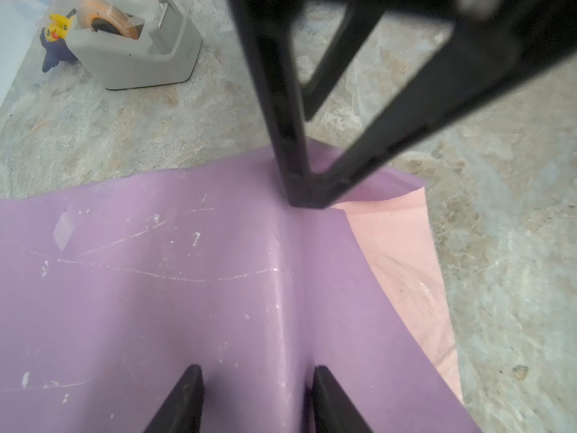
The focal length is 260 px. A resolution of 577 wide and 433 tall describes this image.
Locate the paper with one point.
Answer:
(94, 291)

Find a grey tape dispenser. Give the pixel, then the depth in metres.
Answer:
(134, 55), 0.230 metres

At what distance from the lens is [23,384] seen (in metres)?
0.10

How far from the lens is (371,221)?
17.3 cm

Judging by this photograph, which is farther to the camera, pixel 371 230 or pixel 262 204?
pixel 371 230

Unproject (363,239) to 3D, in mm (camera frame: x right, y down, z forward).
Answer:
(46, 14, 171)

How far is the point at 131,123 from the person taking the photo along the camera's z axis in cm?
25.2

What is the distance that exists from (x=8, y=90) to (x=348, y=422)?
563 millimetres

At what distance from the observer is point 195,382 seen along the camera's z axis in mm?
79

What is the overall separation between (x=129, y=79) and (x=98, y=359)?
254mm

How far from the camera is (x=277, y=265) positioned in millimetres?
93

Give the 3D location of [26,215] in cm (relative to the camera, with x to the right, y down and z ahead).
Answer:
(-13.9, -0.1, 12.6)

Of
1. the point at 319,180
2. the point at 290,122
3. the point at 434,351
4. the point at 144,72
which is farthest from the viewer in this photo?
the point at 144,72

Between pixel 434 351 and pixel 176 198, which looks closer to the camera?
pixel 176 198

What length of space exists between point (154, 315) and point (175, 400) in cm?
3.9

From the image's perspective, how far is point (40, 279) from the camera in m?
0.12

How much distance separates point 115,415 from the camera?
0.298 feet

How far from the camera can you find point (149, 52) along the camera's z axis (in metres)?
0.23

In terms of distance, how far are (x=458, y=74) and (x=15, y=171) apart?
1.354 feet
